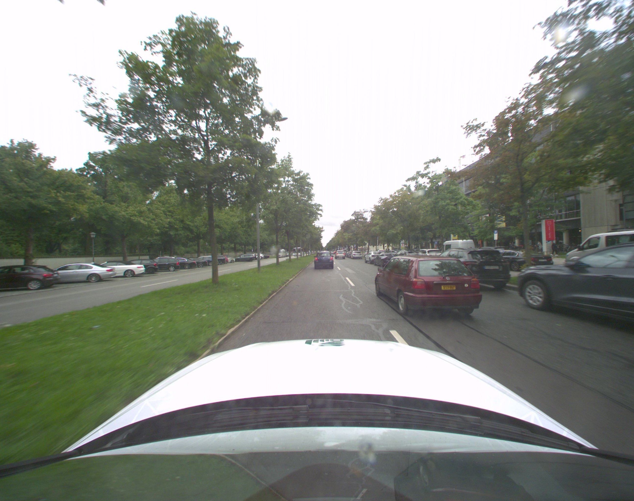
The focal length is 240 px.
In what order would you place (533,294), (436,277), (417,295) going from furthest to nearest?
1. (533,294)
2. (417,295)
3. (436,277)

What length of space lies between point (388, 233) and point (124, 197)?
93.7 ft

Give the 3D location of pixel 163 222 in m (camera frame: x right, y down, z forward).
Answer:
(-18.41, -3.09, 27.60)

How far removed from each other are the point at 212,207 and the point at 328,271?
10.3 m

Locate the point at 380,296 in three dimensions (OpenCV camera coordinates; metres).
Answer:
(1.89, 1.50, 7.58)

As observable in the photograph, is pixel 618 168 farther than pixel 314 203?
No

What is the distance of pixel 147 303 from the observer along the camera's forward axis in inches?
256

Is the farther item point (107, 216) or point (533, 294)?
point (107, 216)

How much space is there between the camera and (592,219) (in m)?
28.0

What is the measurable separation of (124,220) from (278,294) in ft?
82.6

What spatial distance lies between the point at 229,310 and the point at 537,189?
12.8 metres

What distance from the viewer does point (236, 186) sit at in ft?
24.1

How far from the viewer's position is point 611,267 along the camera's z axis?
14.8 feet

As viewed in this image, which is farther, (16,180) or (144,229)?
(144,229)

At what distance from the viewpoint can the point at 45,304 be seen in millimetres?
8522

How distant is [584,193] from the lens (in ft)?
94.1

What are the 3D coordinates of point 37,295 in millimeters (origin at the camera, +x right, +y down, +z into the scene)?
(-13982, 2232, 11673)

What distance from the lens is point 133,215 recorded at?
22.6 metres

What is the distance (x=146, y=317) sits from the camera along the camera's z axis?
5014 mm

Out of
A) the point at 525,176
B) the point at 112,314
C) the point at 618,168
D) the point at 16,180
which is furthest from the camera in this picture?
the point at 16,180

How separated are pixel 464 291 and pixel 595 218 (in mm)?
37475

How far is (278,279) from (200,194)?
453 centimetres

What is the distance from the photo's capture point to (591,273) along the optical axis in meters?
4.79
